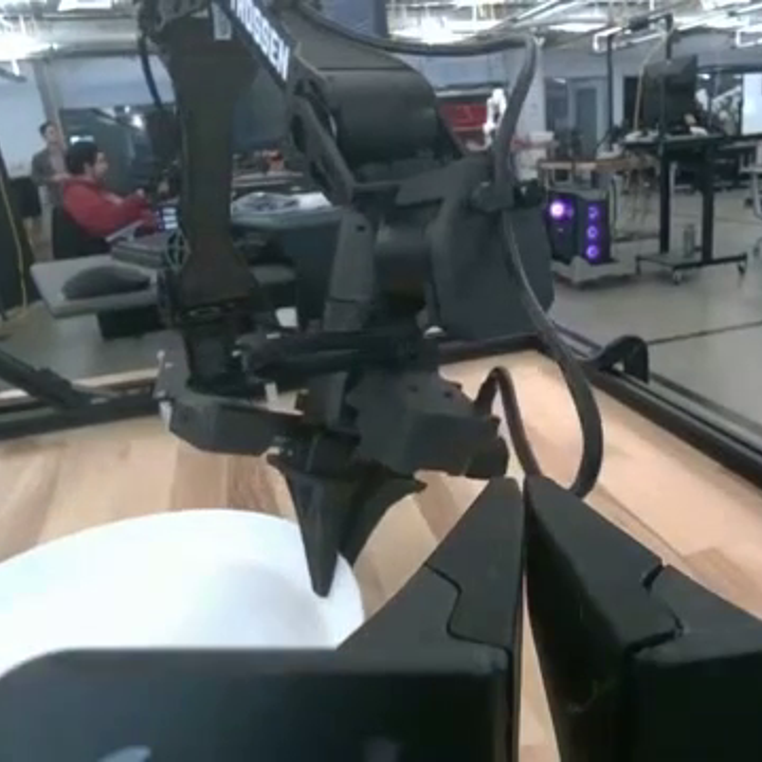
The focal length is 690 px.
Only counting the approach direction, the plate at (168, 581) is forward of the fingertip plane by 24.3 cm.
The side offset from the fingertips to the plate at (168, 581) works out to 18.1 cm to the left.
